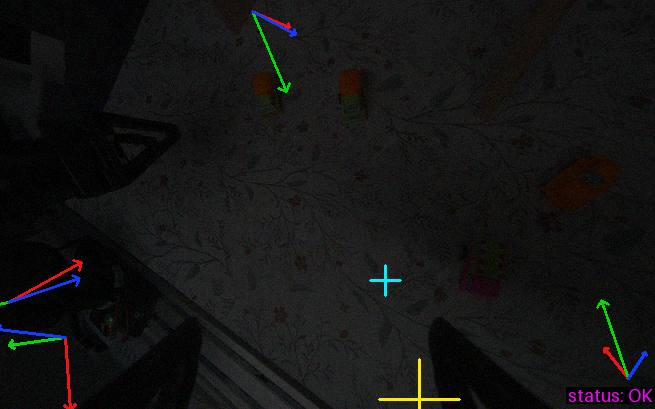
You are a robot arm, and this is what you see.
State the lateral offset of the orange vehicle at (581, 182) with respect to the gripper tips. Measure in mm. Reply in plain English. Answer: The side-to-side move that centers the gripper on the orange vehicle at (581, 182) is 222 millimeters right.
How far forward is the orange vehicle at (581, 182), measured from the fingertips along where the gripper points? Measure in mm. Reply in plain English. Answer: Projected onto the approach axis, the distance from the fingertips to the orange vehicle at (581, 182) comes to 111 millimeters.
